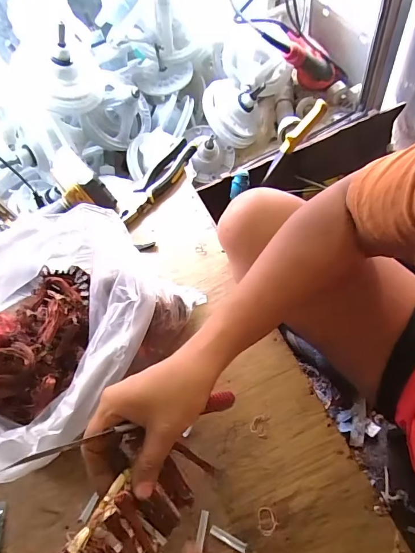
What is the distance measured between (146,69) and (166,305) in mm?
607

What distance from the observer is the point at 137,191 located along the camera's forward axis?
0.606 meters

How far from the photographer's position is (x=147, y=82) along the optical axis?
2.620 feet

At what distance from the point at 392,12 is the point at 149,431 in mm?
773

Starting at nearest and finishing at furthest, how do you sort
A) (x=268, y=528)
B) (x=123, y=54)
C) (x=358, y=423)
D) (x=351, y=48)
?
1. (x=268, y=528)
2. (x=358, y=423)
3. (x=123, y=54)
4. (x=351, y=48)

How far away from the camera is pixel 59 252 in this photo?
457 mm

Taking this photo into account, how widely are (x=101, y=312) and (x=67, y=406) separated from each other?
0.392 ft

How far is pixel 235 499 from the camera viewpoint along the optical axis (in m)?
0.400

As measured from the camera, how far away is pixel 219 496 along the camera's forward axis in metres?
0.404

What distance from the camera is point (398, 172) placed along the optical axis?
0.297 m

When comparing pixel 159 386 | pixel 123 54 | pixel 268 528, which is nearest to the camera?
pixel 159 386

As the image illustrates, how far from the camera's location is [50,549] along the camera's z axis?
1.342 ft

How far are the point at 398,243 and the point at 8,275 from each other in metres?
0.417

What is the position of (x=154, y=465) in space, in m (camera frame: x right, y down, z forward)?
(-0.039, 0.140, 0.263)

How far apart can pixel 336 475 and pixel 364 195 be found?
11.78 inches

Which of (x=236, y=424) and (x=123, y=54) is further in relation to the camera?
(x=123, y=54)

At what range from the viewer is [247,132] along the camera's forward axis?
31.78 inches

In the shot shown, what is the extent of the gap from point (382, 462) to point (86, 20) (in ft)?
3.357

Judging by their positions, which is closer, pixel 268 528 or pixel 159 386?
pixel 159 386

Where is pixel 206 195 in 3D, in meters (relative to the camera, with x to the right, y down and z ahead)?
(-0.003, -0.155, 0.707)

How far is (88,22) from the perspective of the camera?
73.3cm

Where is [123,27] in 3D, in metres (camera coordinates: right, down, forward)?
(-0.167, -0.490, 0.733)

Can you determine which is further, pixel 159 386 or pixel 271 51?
pixel 271 51
